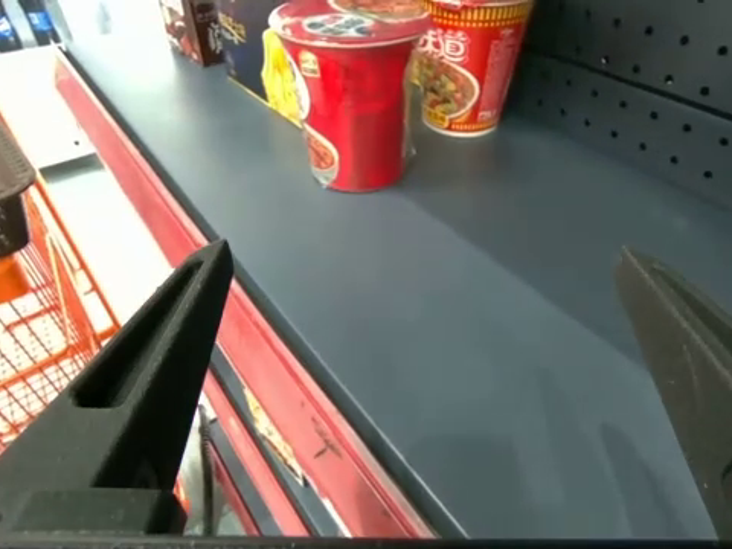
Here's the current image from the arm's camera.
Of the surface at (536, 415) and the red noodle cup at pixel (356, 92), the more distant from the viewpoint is the red noodle cup at pixel (356, 92).
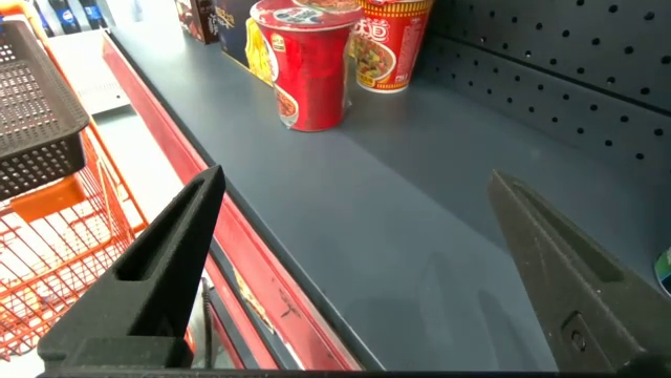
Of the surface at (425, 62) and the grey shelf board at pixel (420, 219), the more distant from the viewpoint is the surface at (425, 62).
